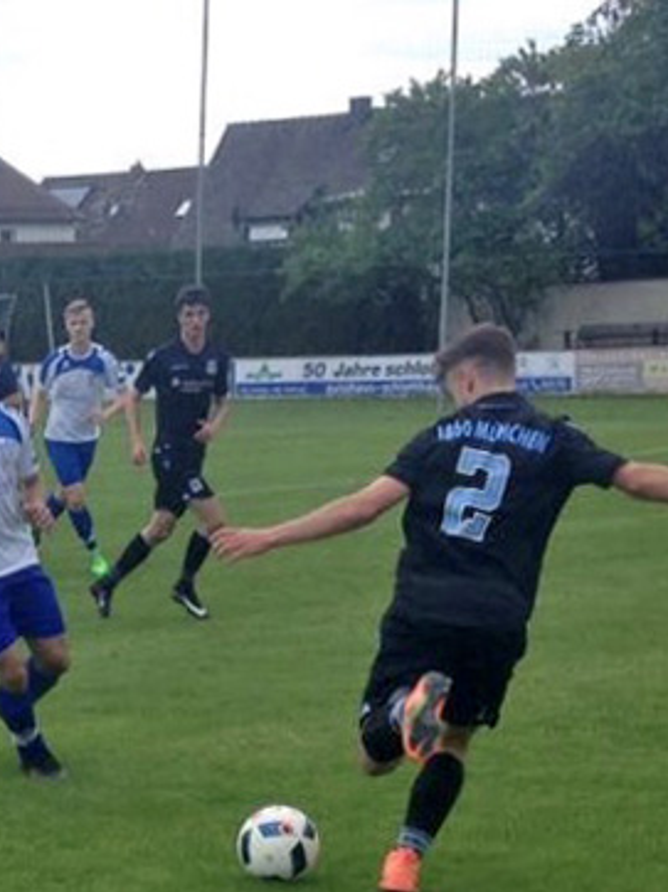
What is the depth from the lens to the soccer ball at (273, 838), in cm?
743.0
